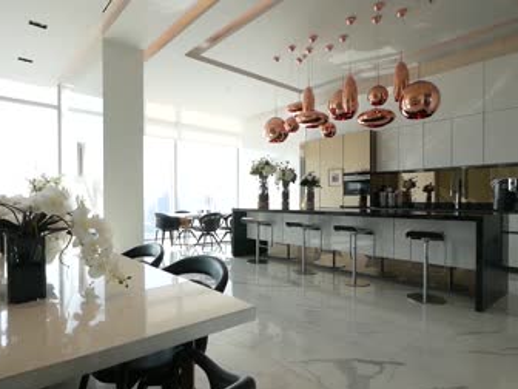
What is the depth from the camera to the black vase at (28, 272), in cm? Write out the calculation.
Edge pixels: (24, 234), (27, 302)
Real size parallel to the image plane ≈ 19.4 cm
Size in the image = √((27 - 24)² + (302 - 234)²) = 68 px
Focal length ≈ 350 px
Depth = focal length · real size / size in the image = 350 · 19.4 / 68 = 99.9 cm
